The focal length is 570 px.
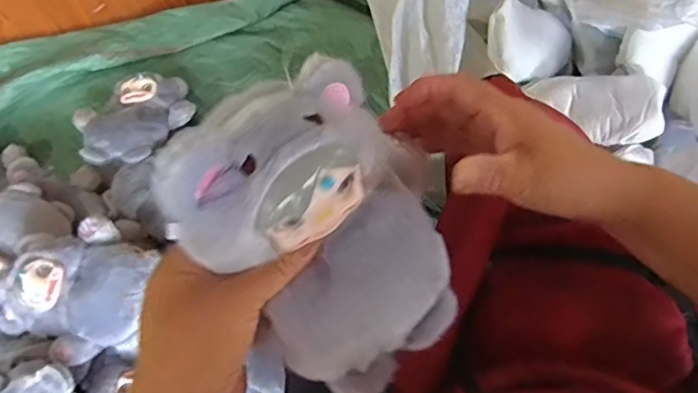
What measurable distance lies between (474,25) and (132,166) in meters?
0.55

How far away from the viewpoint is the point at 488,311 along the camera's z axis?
450 millimetres

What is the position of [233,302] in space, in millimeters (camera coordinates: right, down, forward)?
(-61, 56, 312)

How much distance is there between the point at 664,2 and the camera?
2.053ft

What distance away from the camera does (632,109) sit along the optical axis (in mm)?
668

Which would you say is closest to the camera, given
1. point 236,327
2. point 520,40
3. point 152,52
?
point 236,327

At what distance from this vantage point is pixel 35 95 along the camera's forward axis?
100.1 centimetres

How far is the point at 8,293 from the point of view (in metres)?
0.74

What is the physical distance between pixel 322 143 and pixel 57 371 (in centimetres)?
57.1

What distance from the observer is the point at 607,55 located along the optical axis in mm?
792

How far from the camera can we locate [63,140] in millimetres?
1002

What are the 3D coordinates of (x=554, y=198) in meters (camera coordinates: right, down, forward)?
(0.120, 0.001, 0.324)

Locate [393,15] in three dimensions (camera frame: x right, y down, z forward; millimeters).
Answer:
(62, -250, 769)

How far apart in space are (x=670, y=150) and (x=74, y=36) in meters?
1.00

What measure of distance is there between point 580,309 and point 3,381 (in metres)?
0.65

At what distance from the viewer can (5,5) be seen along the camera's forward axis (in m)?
1.10

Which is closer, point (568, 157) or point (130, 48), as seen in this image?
point (568, 157)

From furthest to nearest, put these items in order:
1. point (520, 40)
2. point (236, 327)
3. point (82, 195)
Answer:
point (82, 195) > point (520, 40) > point (236, 327)

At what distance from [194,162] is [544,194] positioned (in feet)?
0.63

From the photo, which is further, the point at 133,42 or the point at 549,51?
the point at 133,42

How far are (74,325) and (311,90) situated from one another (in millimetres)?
592

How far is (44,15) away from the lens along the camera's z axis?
1.08 meters
